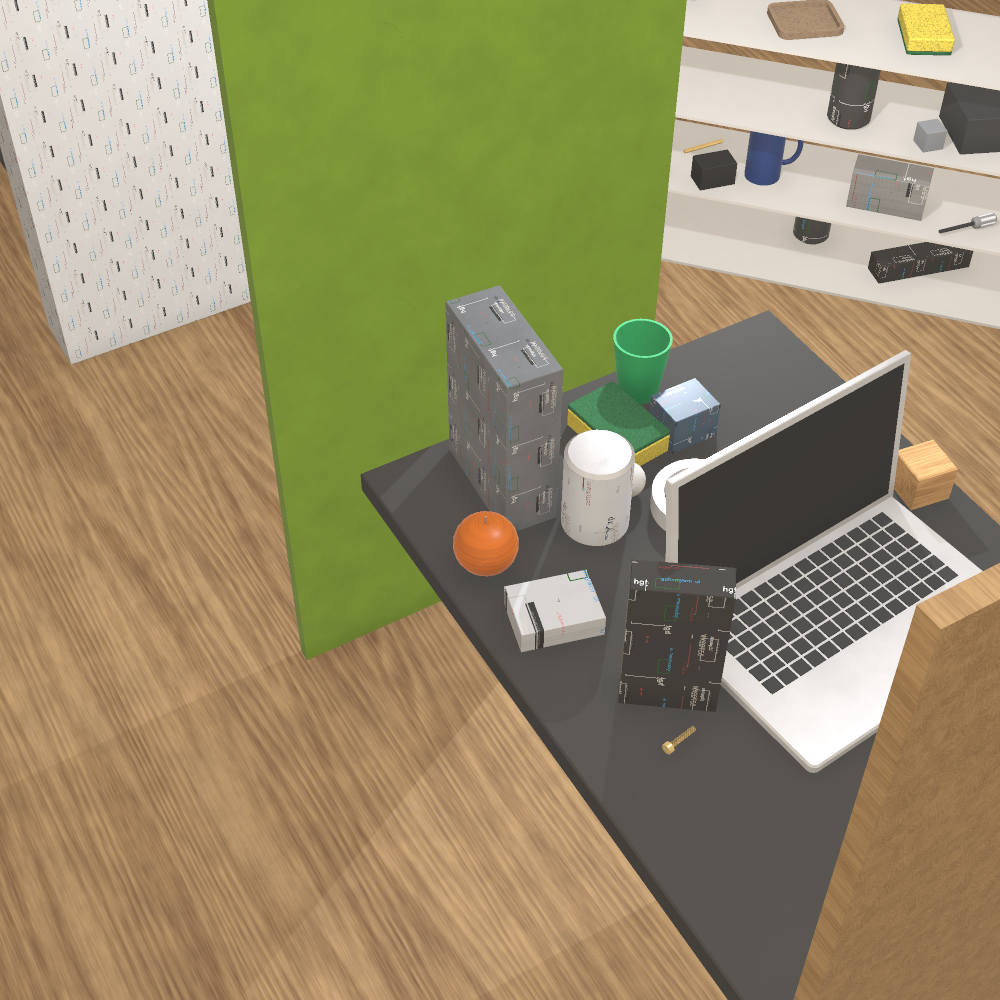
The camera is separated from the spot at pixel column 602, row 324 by 2.20 m.
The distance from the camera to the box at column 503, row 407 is 1.57 m.
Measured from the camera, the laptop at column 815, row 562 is 1.66 m away.
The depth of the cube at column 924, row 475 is 1.70 m.
